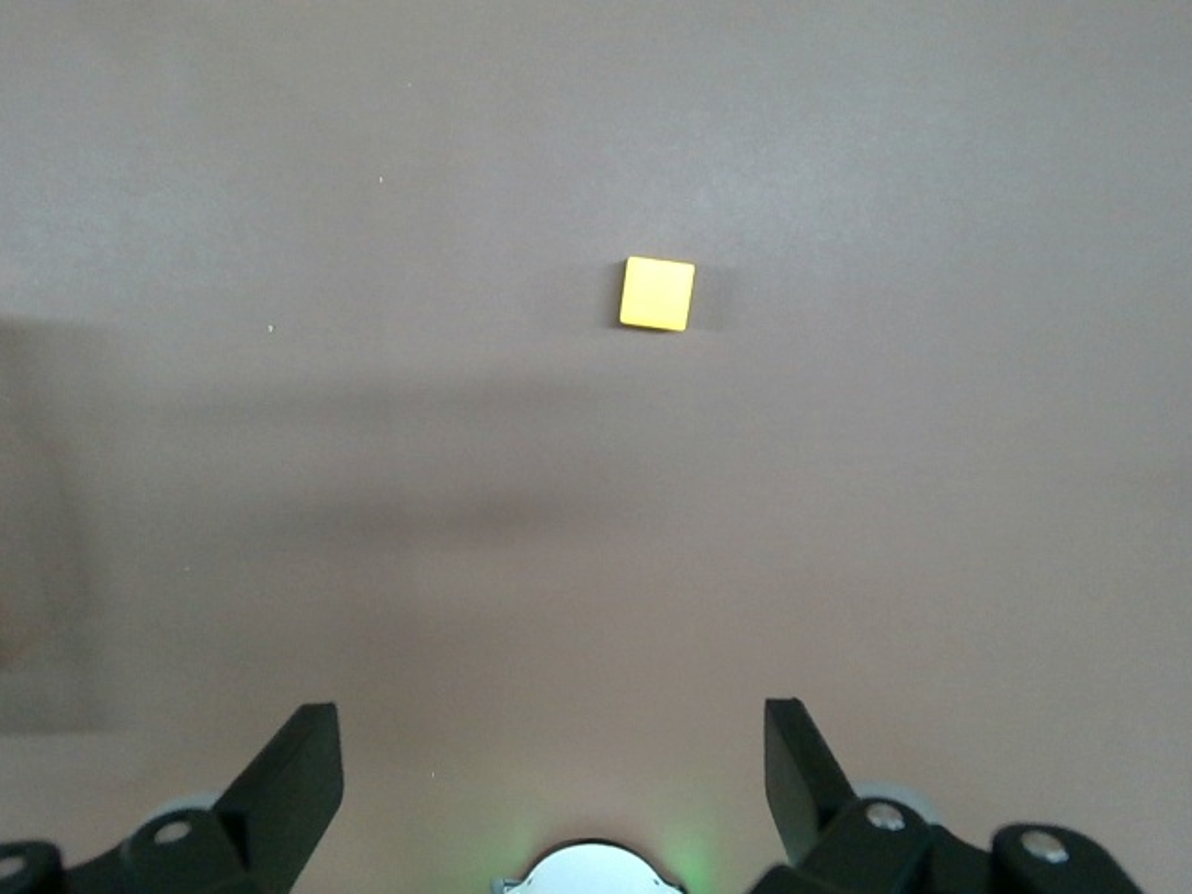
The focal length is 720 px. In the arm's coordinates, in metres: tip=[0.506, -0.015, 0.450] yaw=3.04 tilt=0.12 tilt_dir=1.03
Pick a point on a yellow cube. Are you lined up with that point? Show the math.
Yellow cube: at (656, 298)
Where the gripper would land: (609, 401)
Offset right in the image: about 0.038 m
Offset up in the image: about 0.084 m
Image right, in the arm's axes = (cos(yaw), sin(yaw)) = (cos(3.04), sin(3.04)) = (-0.995, 0.101)
Image up, in the arm's axes = (-sin(yaw), cos(yaw)) = (-0.101, -0.995)
Move = offset right * image right + offset up * image up = 0.038 * (-0.995, 0.101) + 0.084 * (-0.101, -0.995) = (-0.046, -0.080) m
New position = tip + move = (0.506, -0.015) + (-0.046, -0.080) = (0.460, -0.095) m
Length of the move = sqrt((-0.046)^2 + (-0.080)^2) = 0.092 m
Lined up (within 0.02 m)? 0.092 >= 0.02, so no
